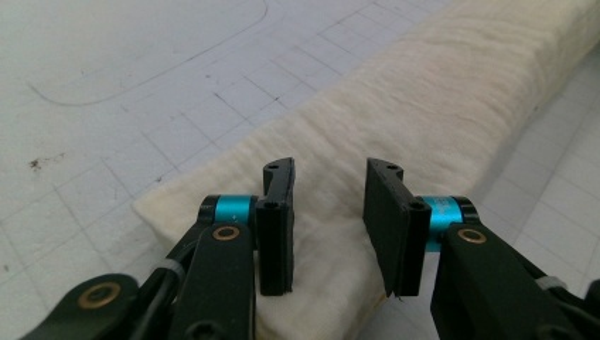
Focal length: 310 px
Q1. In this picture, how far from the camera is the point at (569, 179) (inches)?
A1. It's 5.5 inches away.

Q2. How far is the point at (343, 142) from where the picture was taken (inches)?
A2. Roughly 4.7 inches from the viewpoint.

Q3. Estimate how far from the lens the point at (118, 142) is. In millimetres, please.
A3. About 138 millimetres.

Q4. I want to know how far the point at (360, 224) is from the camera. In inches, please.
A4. Estimated at 3.9 inches.

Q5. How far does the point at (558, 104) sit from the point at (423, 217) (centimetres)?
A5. Approximately 15.8 centimetres.

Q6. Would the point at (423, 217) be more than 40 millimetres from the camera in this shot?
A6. yes

